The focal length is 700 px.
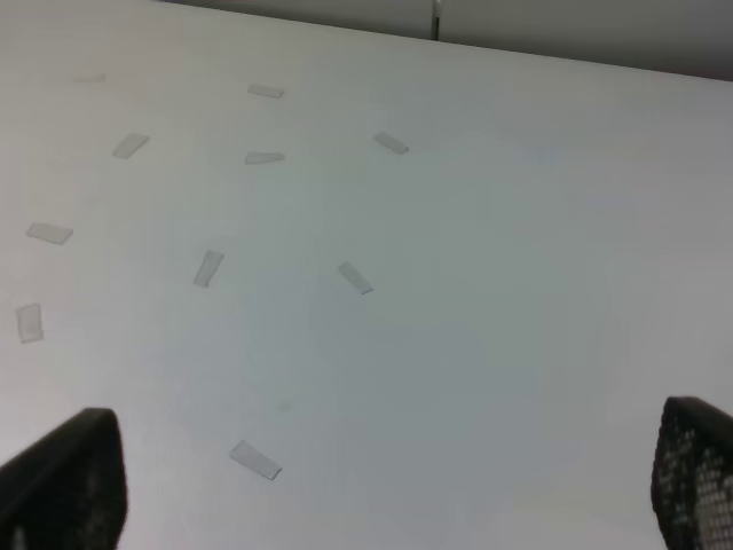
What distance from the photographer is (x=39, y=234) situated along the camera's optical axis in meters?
0.509

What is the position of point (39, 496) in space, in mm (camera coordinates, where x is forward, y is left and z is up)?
(90, 42, -28)

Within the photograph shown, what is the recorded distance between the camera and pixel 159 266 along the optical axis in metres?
0.492

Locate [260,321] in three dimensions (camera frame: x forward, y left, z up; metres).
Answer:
(0.462, 0.072, -0.030)

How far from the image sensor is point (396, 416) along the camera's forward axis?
41.9cm

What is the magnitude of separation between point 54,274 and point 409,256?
24.7 cm

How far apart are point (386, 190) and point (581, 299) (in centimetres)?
16.9

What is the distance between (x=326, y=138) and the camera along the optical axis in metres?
0.585

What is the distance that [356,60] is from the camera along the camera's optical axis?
25.96 inches

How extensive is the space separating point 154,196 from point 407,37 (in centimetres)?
31.6

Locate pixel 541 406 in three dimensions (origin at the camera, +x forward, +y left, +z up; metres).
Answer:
(0.426, -0.105, -0.079)

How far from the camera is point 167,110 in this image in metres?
0.605

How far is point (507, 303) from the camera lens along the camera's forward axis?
0.477 m

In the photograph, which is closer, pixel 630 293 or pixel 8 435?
pixel 8 435

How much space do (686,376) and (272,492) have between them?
0.265m

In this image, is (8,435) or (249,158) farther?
(249,158)

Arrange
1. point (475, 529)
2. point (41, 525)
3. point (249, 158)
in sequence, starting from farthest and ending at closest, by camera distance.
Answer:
1. point (249, 158)
2. point (475, 529)
3. point (41, 525)

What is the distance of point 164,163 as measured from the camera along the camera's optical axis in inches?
22.06

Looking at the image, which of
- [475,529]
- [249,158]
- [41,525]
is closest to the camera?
[41,525]

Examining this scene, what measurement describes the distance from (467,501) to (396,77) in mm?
401

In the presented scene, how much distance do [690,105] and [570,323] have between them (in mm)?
282

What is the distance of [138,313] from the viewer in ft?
1.526

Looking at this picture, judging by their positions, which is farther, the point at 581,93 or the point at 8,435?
the point at 581,93
